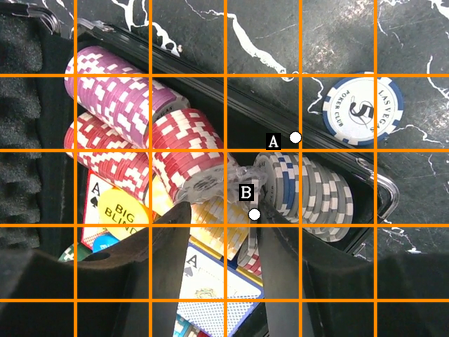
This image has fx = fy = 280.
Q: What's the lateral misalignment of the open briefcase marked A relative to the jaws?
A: 36 mm right.
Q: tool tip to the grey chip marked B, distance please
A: Around 20 mm.
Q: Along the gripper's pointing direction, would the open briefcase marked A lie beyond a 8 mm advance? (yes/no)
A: Yes.
